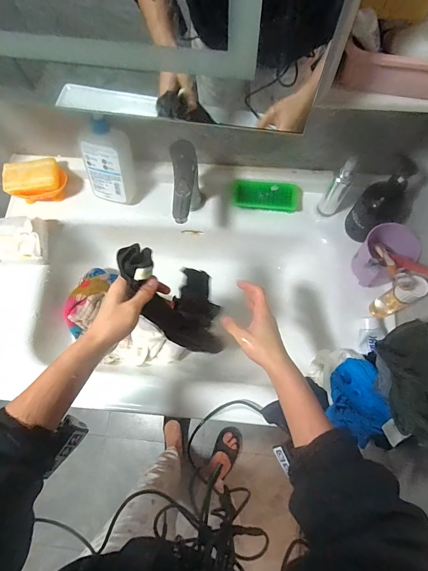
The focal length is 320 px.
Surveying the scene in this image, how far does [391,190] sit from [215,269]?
398mm

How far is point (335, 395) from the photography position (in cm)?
52.8

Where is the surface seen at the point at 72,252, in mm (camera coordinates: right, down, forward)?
(-311, -71, 713)

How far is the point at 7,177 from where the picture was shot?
653 millimetres

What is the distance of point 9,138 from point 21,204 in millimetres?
136

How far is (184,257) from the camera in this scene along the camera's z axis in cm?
75.7

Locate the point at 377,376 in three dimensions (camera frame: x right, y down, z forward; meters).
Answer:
(0.259, 0.144, 0.511)

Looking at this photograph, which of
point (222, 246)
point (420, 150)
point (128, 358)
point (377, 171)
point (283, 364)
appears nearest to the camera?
point (283, 364)

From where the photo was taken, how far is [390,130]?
560 mm

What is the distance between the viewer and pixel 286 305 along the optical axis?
739 millimetres

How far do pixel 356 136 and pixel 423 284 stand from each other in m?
0.297

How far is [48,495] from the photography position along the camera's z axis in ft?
4.013

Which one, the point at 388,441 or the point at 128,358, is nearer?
the point at 388,441

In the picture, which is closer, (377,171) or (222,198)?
(377,171)

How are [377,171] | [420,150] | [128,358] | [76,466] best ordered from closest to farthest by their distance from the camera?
[420,150] → [377,171] → [128,358] → [76,466]

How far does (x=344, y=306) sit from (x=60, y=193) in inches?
25.16

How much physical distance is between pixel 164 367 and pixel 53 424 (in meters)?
0.298

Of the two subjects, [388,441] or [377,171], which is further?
[377,171]

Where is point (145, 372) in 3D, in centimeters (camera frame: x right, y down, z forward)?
(-13.8, 17.5, 65.8)

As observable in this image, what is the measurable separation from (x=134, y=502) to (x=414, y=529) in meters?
0.636

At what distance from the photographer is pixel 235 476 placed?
120.5cm

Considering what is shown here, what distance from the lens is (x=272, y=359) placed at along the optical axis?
447 mm

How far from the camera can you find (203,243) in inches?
29.10
